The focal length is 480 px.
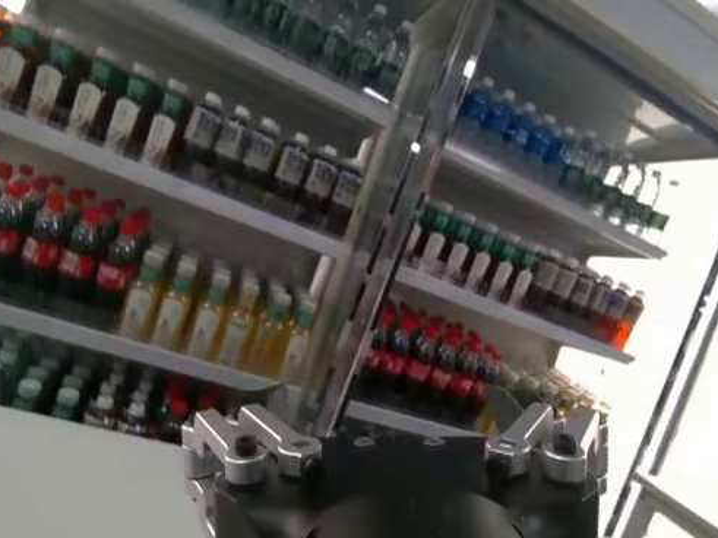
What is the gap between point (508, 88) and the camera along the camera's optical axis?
1.52 m

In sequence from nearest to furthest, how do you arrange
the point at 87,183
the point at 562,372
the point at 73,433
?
the point at 73,433 < the point at 87,183 < the point at 562,372

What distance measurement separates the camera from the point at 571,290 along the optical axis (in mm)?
1386

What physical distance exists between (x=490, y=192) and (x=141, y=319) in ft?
3.27

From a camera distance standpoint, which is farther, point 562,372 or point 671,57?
point 562,372

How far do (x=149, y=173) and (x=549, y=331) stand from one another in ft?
3.59

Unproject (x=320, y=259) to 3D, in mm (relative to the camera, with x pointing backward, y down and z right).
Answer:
(-1446, -28, -113)

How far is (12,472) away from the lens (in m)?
0.42

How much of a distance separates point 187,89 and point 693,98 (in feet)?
4.41

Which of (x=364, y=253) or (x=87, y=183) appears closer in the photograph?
(x=364, y=253)

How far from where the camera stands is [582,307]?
4.638 feet

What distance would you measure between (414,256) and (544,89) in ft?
2.47

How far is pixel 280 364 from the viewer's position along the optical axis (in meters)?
1.13

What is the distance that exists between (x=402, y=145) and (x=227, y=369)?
0.64 metres

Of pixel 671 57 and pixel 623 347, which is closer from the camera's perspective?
pixel 671 57

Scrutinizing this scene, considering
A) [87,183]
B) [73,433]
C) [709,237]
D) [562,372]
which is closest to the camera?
[73,433]

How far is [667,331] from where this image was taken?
203.3cm

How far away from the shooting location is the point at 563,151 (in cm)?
136.2

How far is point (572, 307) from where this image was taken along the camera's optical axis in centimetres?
141.4

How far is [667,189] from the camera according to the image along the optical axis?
1484 mm

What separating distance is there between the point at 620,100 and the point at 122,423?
5.485ft

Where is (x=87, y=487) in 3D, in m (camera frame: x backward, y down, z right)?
(-0.435, 0.200, -0.249)

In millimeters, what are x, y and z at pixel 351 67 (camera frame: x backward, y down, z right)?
(-1159, -479, -17)
